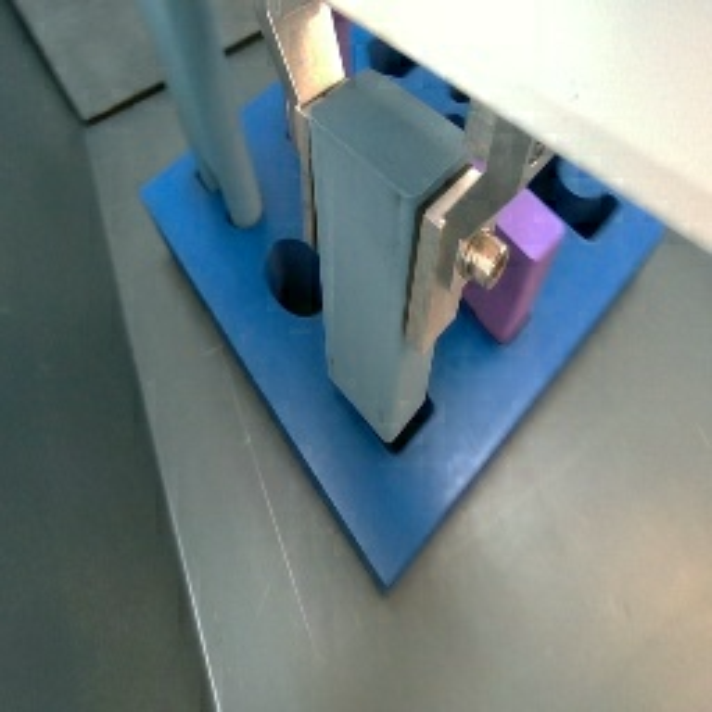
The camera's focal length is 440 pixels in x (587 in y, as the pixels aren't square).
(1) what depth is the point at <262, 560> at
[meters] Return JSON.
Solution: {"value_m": 0.239}
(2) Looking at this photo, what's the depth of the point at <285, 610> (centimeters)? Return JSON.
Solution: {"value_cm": 22.9}
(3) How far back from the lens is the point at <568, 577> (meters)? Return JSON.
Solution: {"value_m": 0.225}
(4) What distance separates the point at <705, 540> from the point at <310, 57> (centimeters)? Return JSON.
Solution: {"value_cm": 26.1}
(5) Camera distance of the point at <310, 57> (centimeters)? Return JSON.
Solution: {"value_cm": 12.6}
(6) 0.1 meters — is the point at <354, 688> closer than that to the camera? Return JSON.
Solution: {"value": false}
